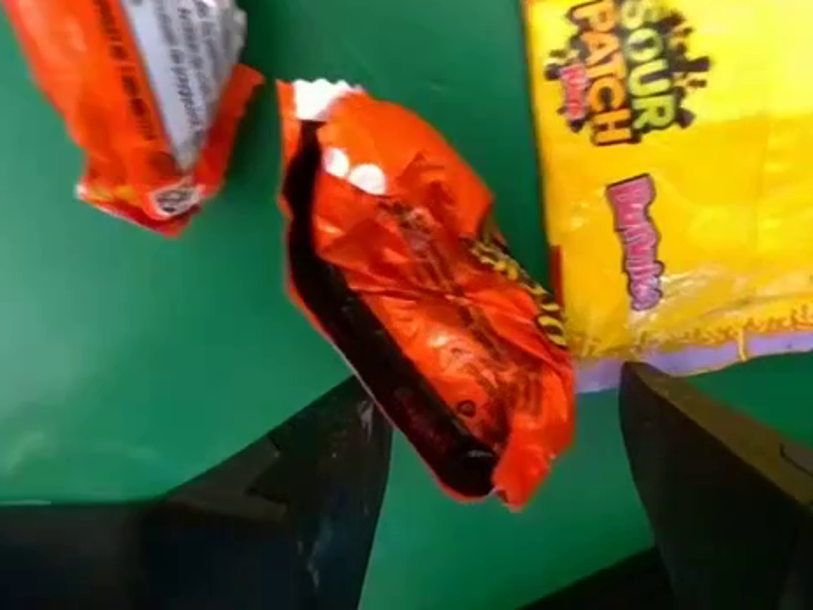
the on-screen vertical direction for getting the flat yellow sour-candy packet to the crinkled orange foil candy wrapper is down
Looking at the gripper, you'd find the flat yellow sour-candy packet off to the right in this shot.
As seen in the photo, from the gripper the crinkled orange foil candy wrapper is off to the left.
